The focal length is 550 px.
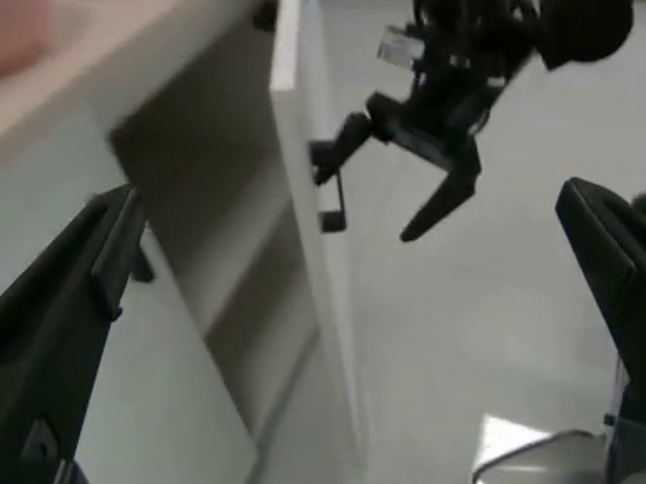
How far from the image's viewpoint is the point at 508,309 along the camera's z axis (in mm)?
1175

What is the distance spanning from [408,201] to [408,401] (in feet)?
1.843

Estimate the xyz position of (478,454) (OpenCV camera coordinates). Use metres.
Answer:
(0.271, 0.372, 0.958)

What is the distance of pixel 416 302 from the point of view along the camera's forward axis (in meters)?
1.196

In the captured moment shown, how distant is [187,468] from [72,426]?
2.114ft

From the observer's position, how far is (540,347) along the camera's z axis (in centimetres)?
110.8

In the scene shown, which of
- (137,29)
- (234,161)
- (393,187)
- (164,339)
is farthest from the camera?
(393,187)

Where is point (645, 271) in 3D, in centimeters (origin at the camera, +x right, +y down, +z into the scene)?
(5.7, 0.5, 9.6)

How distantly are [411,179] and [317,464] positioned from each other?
0.801 m

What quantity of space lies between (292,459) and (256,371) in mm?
171

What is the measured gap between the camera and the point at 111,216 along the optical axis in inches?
4.43

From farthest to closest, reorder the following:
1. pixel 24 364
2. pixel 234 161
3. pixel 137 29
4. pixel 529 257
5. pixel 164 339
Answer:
pixel 529 257 → pixel 234 161 → pixel 164 339 → pixel 137 29 → pixel 24 364

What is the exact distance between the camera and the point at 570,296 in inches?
47.05

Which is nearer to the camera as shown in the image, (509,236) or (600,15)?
(600,15)

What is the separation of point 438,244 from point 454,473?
539 mm

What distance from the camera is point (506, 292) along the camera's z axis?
120.7 cm

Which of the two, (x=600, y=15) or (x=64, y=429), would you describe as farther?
(x=600, y=15)

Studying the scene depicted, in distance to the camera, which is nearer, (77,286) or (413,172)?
(77,286)

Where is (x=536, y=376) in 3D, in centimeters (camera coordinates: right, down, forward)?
(41.5, 26.1, 106.4)

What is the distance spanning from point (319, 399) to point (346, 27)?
5.709ft

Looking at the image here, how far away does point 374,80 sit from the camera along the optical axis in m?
1.978

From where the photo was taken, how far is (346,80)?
1.993m

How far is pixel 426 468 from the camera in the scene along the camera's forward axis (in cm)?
95.0
